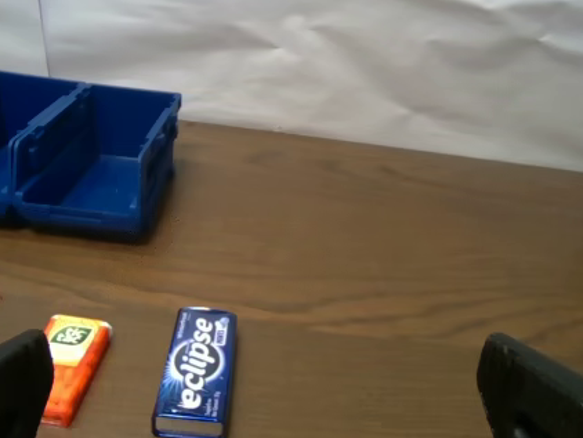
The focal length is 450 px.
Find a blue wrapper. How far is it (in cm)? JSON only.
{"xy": [189, 416], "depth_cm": 23.0}
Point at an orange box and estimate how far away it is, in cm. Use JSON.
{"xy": [72, 357], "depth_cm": 9.2}
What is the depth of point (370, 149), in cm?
61.4
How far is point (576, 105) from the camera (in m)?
0.59
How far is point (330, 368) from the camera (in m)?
0.30
